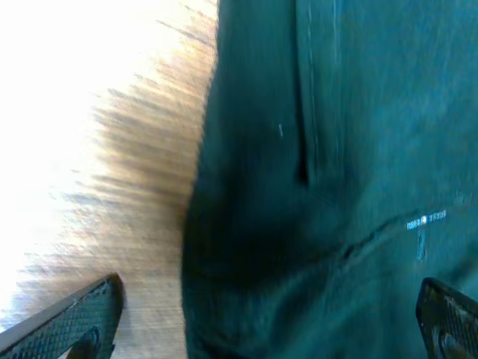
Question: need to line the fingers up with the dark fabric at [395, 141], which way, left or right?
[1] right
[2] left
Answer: 1

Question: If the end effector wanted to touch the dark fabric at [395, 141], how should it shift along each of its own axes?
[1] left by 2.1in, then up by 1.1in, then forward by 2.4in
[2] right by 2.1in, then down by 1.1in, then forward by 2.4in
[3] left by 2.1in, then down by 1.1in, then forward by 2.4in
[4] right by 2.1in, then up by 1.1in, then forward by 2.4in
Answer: 4

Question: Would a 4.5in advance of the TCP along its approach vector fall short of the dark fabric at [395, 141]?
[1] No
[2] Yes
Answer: 1

